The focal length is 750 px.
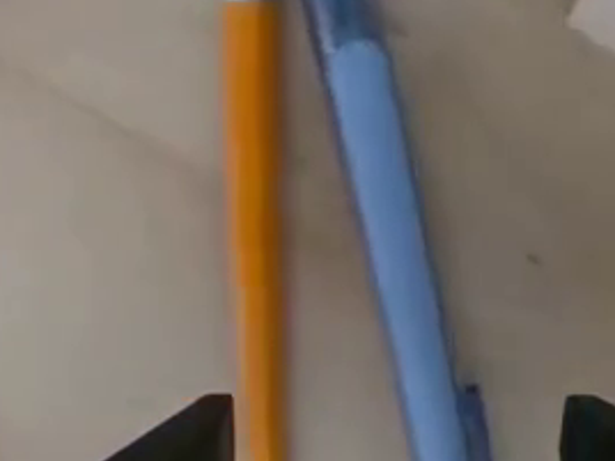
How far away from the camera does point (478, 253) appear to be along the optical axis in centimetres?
12.3

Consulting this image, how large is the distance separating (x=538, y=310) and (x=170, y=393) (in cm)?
6.9

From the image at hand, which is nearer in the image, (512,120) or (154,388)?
(512,120)

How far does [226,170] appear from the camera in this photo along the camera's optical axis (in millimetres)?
125

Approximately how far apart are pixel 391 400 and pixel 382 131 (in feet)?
0.16

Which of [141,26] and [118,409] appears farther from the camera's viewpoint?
[118,409]

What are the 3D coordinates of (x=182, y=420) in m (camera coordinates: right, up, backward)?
(-0.016, -0.024, -0.092)

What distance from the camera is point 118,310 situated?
0.14 metres

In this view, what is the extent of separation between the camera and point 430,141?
0.12m

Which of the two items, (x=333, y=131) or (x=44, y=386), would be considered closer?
(x=333, y=131)

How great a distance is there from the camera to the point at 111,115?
0.13 m

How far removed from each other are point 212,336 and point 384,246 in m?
0.04

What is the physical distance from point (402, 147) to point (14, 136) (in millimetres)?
66

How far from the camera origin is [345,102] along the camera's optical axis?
116mm

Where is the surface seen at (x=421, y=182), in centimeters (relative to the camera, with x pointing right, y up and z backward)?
(1.8, 0.8, -12.1)

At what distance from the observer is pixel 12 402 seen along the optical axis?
0.481 ft

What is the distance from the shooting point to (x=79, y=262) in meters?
0.14

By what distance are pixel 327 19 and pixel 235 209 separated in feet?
0.11

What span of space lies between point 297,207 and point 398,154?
0.064ft

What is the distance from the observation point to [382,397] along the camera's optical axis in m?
0.13

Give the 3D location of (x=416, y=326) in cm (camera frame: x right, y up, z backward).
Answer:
(1.8, -1.6, -12.4)
